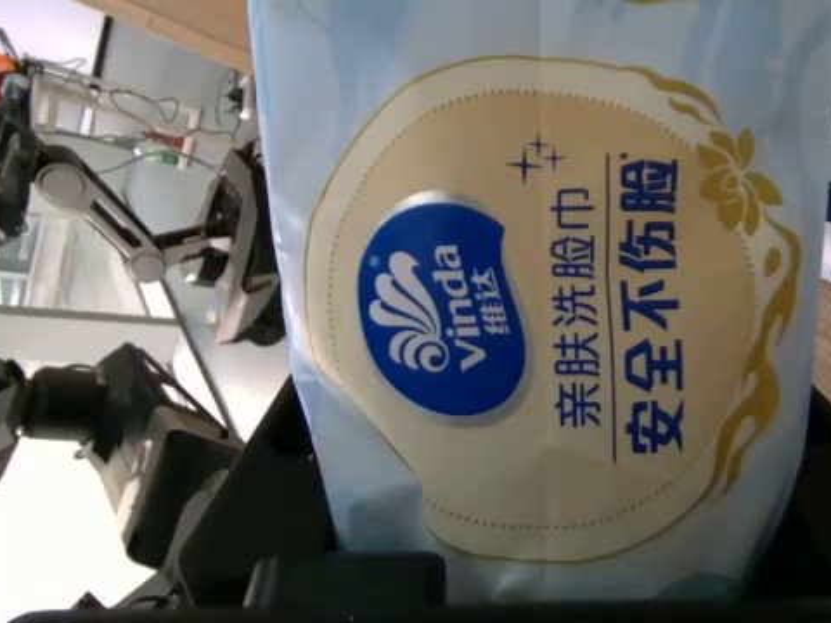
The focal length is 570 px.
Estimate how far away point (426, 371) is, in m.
0.062
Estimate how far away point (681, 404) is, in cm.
6.0
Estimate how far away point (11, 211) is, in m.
1.409
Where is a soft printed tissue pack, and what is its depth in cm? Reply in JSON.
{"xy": [549, 161], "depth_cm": 5.7}
